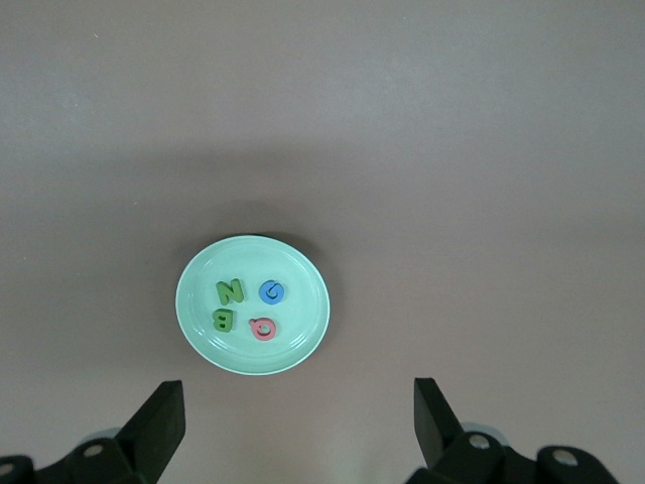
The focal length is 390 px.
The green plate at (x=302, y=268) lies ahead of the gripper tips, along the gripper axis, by 34.4 centimetres.
